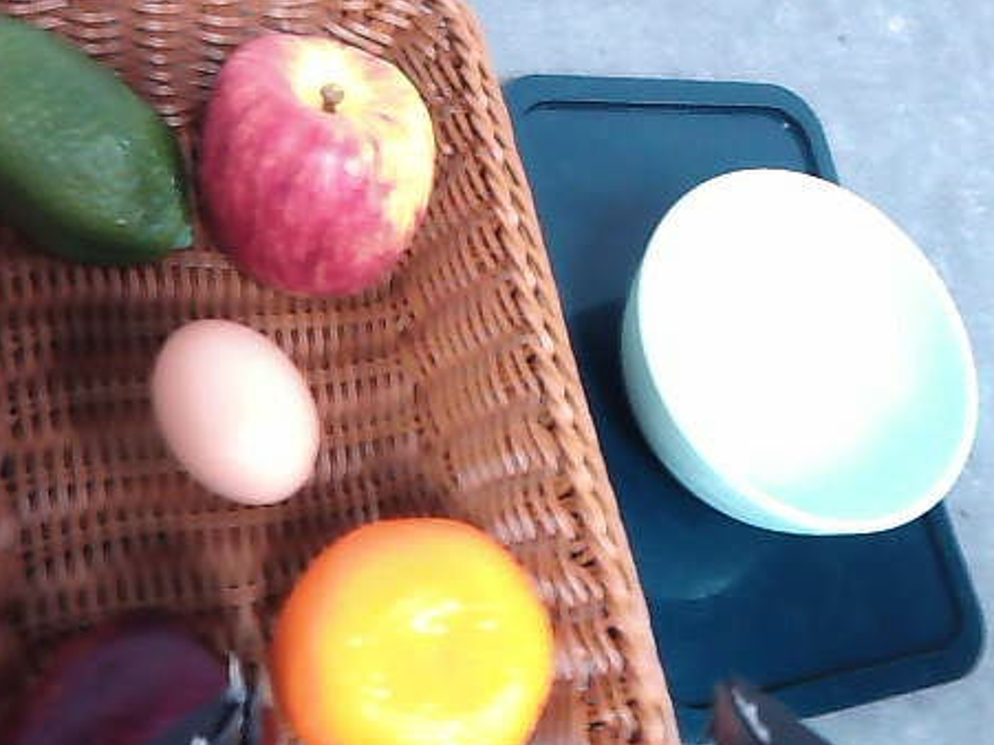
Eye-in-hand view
- Teleop here, how wide is the egg at (236, 408) so I can set the jaws? Give it in mm. No need to be exact.
= 58
- Teleop here, how wide is the apple at (318, 162) so I can set the jaws? Give it in mm. No need to be exact.
= 68
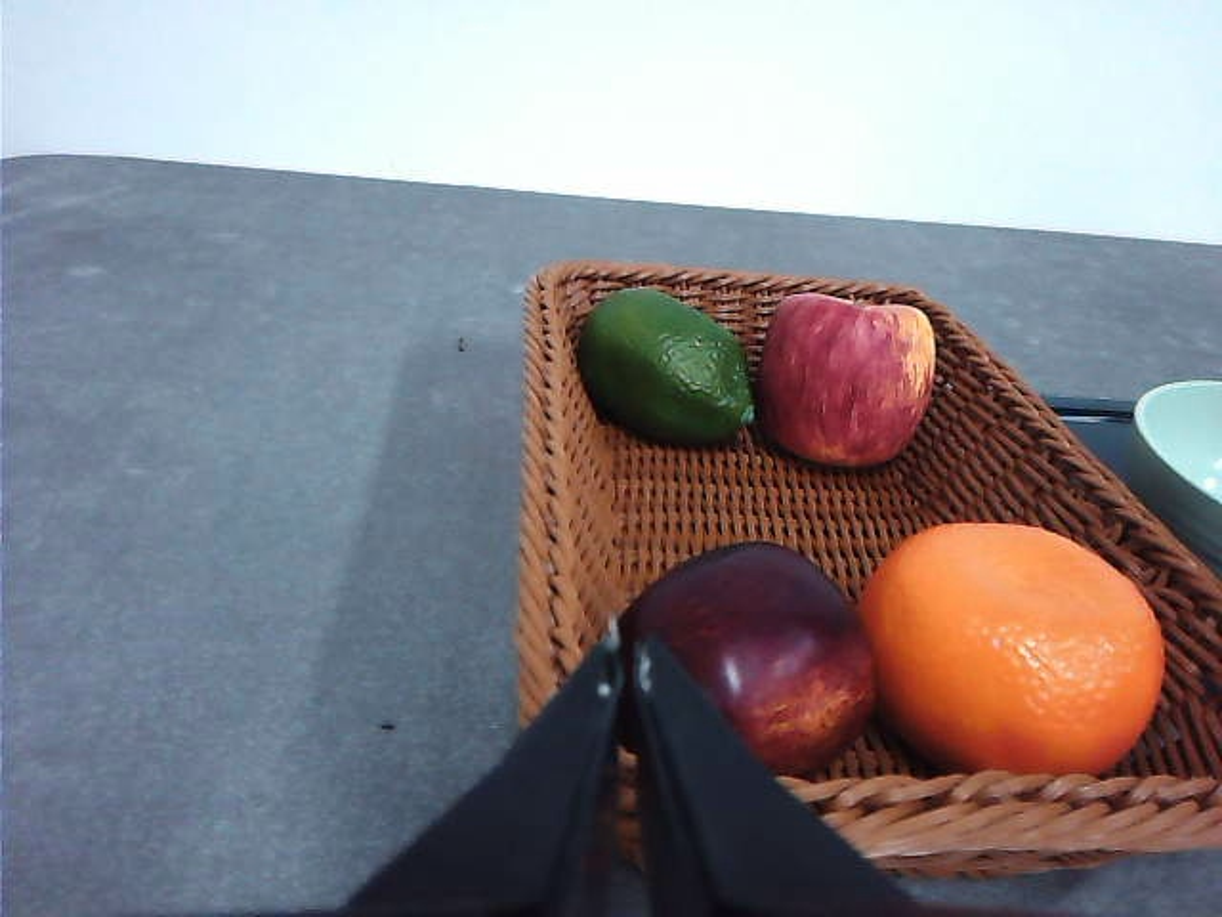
- Teleop here, how wide is the green lime at (665, 362) so I can set the jaws? Give it in mm. No need to be exact.
= 81
